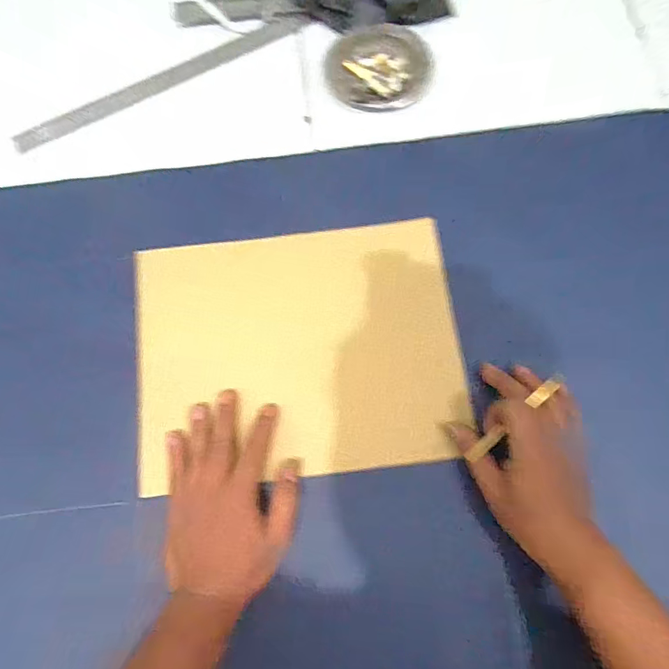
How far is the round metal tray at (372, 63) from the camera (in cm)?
50.2
